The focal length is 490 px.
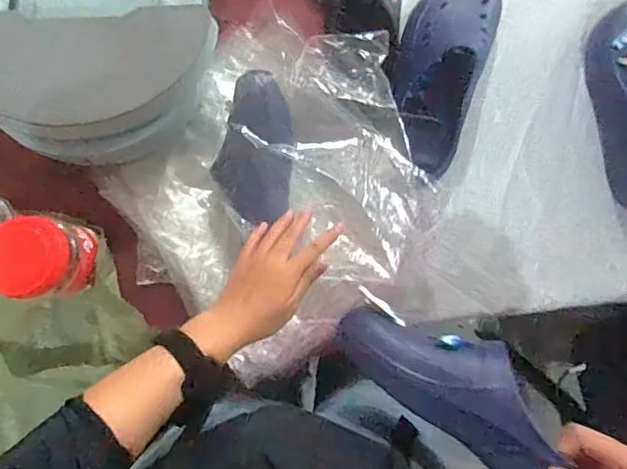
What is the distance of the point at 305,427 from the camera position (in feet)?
1.434

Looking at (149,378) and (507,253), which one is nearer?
(149,378)

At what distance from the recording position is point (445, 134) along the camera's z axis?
2.075 feet

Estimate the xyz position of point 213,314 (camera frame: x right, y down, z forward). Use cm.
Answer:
(-9.4, 7.3, 47.8)

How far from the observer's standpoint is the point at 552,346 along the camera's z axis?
90.5cm

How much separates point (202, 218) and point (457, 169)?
1.139 feet

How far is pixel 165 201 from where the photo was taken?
642mm

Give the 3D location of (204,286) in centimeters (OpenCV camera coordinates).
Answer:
(-13.5, 6.1, 62.4)

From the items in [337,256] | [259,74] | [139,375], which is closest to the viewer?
[139,375]

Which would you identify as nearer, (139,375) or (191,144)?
(139,375)

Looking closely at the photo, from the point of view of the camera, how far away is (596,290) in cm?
64.5

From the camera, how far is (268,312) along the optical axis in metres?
0.486

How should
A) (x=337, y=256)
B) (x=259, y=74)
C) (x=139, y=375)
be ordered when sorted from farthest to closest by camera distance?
(x=337, y=256) > (x=259, y=74) > (x=139, y=375)

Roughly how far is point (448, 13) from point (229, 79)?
305mm

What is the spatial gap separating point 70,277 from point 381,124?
40.3cm

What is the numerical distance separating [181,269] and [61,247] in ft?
0.459

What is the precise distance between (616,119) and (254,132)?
0.475 metres

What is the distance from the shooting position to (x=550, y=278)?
2.136ft

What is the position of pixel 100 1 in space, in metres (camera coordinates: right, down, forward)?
(-0.290, -0.316, 0.633)

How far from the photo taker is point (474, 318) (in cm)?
64.1

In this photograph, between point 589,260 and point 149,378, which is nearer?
point 149,378

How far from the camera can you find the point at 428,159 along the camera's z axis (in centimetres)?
64.4

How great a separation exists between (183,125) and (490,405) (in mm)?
478
